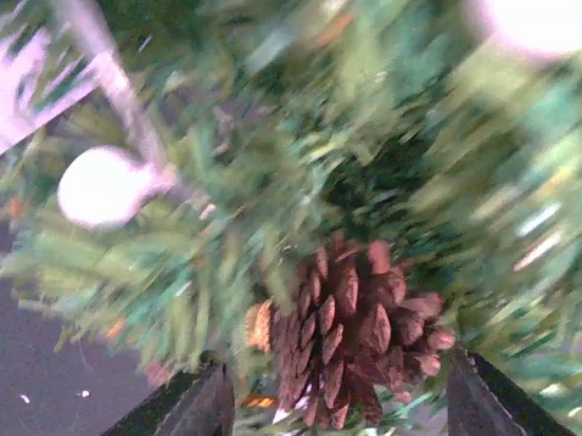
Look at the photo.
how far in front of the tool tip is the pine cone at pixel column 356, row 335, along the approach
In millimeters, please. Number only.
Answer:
8
